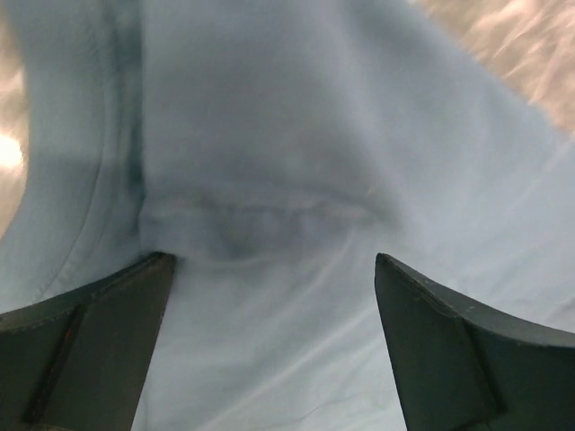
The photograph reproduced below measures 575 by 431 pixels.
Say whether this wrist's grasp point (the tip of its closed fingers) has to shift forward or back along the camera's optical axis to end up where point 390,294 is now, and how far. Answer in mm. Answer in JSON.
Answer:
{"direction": "back", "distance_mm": 23}

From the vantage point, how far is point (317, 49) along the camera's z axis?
5.39 inches

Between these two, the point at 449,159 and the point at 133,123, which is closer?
the point at 133,123

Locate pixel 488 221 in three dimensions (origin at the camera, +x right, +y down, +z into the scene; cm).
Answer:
(13.8, 0.2, 23.9)

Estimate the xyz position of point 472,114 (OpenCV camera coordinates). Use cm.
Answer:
(9.9, -5.5, 18.6)

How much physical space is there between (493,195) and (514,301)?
14.6cm

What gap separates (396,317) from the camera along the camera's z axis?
119mm

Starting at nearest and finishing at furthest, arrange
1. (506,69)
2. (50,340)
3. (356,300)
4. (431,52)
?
1. (50,340)
2. (431,52)
3. (506,69)
4. (356,300)

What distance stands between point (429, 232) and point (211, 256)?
0.449ft

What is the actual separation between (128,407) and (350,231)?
0.13m

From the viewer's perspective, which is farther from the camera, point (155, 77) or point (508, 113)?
point (508, 113)

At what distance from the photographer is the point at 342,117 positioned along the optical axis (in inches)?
6.12

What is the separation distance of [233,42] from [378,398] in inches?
11.65

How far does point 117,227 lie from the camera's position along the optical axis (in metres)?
0.14

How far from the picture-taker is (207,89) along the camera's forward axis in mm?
127

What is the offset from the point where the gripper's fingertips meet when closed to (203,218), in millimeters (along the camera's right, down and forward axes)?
(-29, -17, 0)

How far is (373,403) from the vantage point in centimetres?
30.0

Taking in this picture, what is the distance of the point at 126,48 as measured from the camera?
0.11 m

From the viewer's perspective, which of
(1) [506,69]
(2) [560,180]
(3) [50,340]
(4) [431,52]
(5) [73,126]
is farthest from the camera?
(2) [560,180]

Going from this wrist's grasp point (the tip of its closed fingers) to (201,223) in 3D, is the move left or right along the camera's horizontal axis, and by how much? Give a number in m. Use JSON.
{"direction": "left", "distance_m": 0.030}

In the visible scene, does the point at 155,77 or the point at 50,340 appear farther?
the point at 155,77

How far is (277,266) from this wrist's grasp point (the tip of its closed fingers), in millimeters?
27

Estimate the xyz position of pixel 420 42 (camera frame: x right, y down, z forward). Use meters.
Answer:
(0.059, -0.077, 0.153)

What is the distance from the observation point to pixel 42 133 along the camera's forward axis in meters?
0.11

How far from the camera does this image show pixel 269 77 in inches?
5.30

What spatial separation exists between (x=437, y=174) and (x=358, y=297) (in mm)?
88

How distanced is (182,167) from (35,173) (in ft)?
0.16
